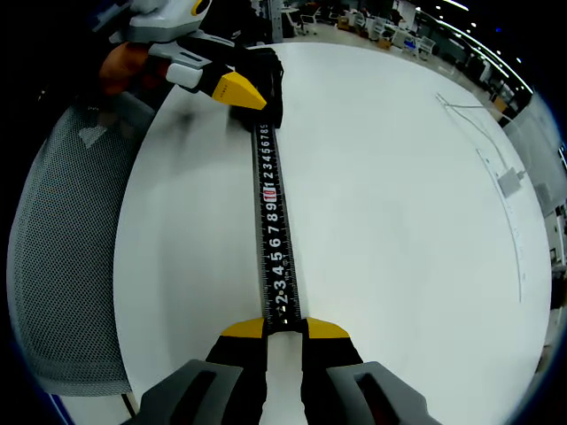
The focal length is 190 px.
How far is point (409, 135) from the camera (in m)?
0.17
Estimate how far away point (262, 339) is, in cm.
7.8
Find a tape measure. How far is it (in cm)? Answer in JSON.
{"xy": [278, 281], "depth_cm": 11.5}
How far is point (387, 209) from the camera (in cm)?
14.6
